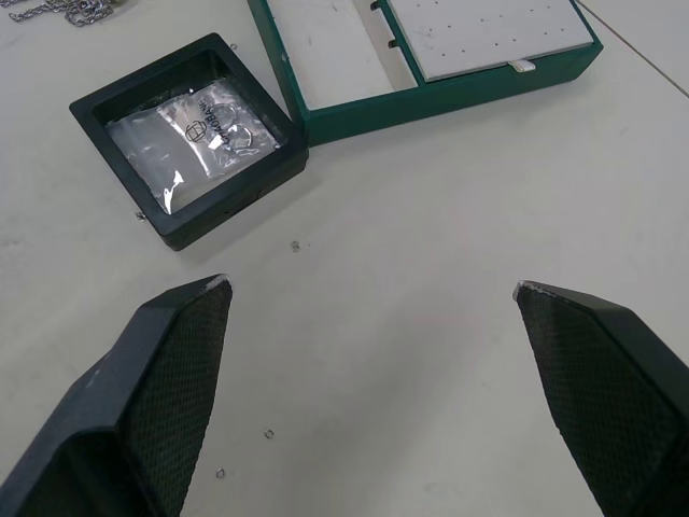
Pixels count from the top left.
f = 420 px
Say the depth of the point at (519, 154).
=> Its depth is about 20.8 cm.
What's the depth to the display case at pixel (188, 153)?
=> Roughly 17.5 cm from the viewpoint.
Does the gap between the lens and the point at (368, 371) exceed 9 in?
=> No
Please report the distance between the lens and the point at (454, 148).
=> Around 20.4 cm.
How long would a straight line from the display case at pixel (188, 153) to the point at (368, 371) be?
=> Approximately 11.5 cm.
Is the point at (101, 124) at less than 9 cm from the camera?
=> No
